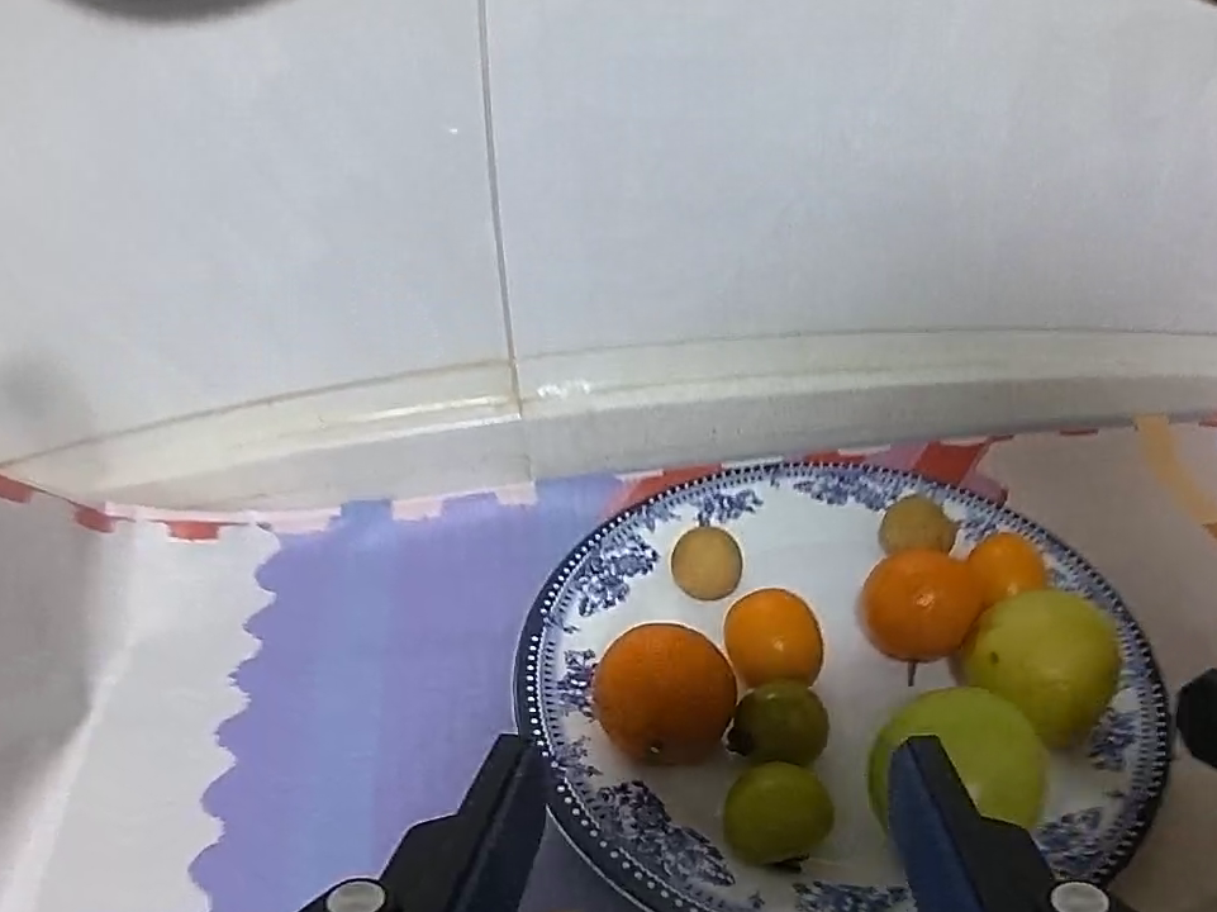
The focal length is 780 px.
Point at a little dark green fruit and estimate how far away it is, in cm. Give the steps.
Position in the image: (778, 804)
Edges: (723, 813), (833, 813)
Apparent size = 833 - 723 = 110 px
Actual size ~ 2.9 cm
Distance = focal length * actual size / apparent size = 780 * 2.9 / 110 = 20.6 cm
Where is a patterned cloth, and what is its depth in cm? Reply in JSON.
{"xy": [201, 720], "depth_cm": 23.4}
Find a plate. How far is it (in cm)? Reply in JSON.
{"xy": [806, 525], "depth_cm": 31.3}
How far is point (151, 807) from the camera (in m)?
0.204
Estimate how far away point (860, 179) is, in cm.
28.6
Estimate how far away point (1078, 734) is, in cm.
21.6
